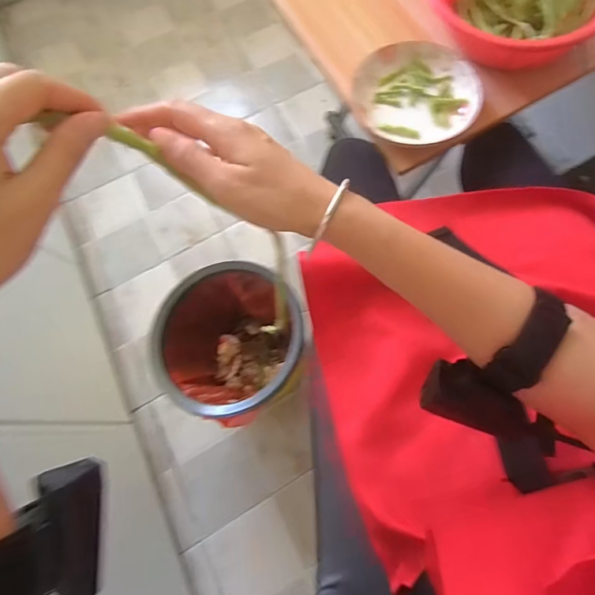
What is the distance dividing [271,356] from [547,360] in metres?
0.745

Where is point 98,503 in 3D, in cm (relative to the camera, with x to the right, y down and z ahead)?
(-10.9, 11.3, 30.6)

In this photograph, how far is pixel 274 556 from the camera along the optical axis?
98.9 cm

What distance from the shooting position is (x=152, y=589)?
3.111 ft

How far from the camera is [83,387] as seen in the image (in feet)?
2.968

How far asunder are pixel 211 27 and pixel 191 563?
1.457 m

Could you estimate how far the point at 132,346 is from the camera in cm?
116.7

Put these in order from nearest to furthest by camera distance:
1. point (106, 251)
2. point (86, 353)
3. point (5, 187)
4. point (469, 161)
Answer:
point (5, 187) → point (469, 161) → point (86, 353) → point (106, 251)

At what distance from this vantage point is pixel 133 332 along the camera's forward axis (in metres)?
1.206

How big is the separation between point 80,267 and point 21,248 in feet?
3.499

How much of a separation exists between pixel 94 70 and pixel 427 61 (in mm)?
1192

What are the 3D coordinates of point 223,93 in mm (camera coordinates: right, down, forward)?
(-210, -615, 1301)

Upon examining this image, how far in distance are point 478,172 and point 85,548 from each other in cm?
63.6

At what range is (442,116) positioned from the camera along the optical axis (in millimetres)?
571

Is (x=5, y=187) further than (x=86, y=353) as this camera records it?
No

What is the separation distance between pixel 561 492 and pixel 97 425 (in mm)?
812

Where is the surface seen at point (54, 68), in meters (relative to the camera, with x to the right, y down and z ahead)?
(-0.714, -0.705, 1.397)

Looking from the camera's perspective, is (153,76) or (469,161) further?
(153,76)

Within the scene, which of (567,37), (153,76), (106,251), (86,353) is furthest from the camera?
(153,76)

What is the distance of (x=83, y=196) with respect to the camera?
4.175 feet

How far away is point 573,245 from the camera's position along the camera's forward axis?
45.4cm

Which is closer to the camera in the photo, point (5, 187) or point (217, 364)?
point (5, 187)

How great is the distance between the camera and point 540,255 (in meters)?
0.468
